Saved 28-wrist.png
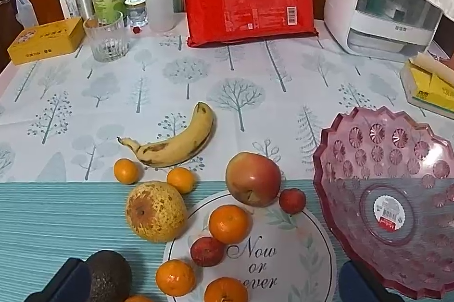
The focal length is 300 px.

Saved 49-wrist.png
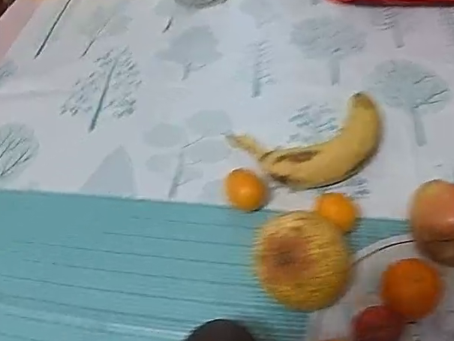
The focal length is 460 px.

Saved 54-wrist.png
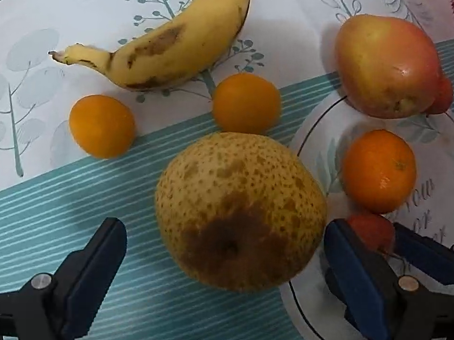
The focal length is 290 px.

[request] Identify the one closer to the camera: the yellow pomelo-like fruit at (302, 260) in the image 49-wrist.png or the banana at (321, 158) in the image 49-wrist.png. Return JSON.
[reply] {"result": "yellow pomelo-like fruit"}
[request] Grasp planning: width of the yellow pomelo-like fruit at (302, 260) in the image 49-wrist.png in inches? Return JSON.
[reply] {"result_in": 2.6}
